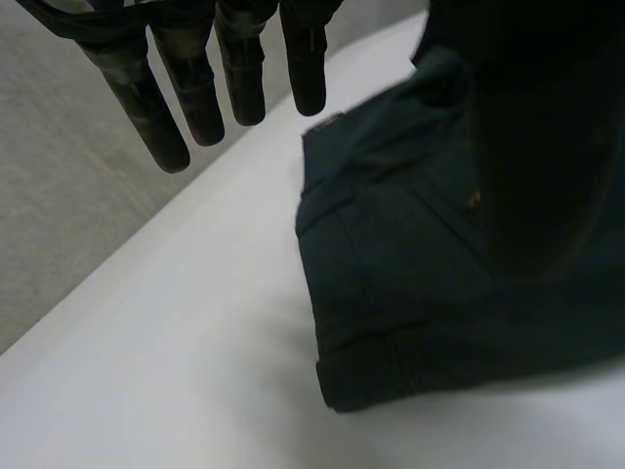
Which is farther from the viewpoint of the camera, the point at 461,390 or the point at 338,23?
the point at 338,23

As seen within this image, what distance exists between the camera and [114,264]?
1.945 ft

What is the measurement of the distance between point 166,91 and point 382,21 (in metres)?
0.707

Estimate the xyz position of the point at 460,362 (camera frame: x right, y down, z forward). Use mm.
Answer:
(65, 55, 169)

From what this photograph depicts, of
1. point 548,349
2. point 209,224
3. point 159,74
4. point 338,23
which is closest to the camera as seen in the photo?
point 548,349

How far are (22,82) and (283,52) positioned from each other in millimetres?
510

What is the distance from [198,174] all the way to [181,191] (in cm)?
5.2

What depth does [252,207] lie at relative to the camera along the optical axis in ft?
1.478

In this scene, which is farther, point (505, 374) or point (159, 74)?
point (159, 74)

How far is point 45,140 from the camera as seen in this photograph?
57.5 centimetres

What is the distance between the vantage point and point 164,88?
689 millimetres

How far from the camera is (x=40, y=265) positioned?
1.892ft

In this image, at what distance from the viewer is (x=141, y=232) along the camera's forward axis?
25.76 inches

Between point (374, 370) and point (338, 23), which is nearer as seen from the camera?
point (374, 370)

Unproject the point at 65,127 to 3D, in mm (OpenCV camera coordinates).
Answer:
(-385, -172, 591)

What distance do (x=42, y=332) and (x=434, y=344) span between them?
564 mm

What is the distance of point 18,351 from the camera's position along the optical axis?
52.6cm

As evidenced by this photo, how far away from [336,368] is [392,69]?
50.9 centimetres

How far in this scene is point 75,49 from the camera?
0.595 meters

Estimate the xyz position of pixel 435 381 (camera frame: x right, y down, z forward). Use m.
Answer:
(0.054, 0.064, 0.170)

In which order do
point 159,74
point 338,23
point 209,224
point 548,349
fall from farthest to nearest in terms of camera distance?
1. point 338,23
2. point 159,74
3. point 209,224
4. point 548,349

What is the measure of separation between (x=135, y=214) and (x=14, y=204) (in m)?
0.169

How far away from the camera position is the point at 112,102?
634mm
